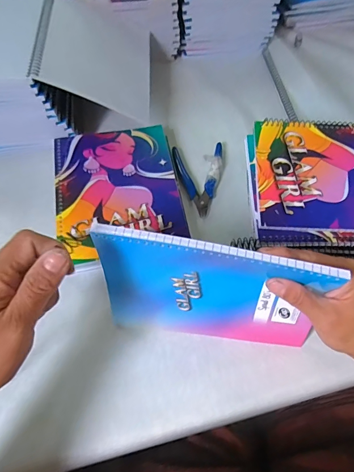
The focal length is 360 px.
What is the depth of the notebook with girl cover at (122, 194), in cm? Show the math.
Edge pixels: (55, 205), (176, 176)
Physical size parallel to the image plane ≈ 15.7 cm
Apparent size = sqrt((176 - 55)^2 + (205 - 176)^2) = 124 px
Distance = focal length * physical size / apparent size = 360 * 15.7 / 124 = 45.6 cm
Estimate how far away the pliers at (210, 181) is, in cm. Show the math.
Edge pixels: (219, 142), (201, 217)
Physical size parallel to the image plane ≈ 10.3 cm
Apparent size = sqrt((219 - 201)^2 + (217 - 142)^2) = 77 px
Distance = focal length * physical size / apparent size = 360 * 10.3 / 77 = 48.2 cm
